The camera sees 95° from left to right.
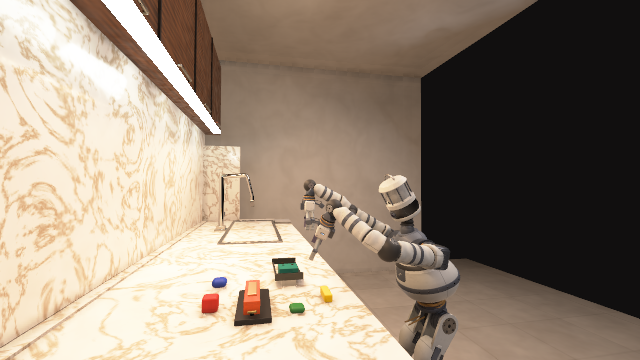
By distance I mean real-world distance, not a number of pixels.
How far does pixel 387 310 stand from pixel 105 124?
302.3 centimetres

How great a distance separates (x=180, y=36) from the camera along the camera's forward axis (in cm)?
172.1

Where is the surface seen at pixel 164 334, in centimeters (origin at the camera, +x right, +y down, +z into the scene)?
(-43.2, 43.0, 82.0)

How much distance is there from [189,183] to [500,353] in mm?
3013

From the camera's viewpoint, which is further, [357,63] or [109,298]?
[357,63]

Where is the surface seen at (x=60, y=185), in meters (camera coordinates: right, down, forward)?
(-0.833, 0.018, 0.946)

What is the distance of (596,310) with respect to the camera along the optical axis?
3.209m

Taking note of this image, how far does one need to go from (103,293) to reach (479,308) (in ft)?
11.431

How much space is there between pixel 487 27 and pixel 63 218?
13.319 feet

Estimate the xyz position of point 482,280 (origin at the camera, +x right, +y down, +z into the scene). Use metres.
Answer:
(2.328, 1.440, 4.222)

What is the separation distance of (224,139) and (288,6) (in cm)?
201.0

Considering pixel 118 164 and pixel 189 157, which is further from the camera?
pixel 189 157

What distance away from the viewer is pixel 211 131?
10.949 feet

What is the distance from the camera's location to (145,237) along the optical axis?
5.481 ft

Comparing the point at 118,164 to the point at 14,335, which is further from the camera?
the point at 118,164

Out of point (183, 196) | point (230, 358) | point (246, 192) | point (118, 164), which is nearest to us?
point (230, 358)

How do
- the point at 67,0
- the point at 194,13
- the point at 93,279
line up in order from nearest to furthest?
the point at 67,0 < the point at 93,279 < the point at 194,13

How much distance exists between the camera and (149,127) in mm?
1715

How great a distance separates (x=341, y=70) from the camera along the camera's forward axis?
4.586 meters

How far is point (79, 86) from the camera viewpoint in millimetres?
1041

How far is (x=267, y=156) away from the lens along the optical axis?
14.241ft

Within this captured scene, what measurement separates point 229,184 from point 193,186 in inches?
22.70

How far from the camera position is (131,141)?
1473 millimetres
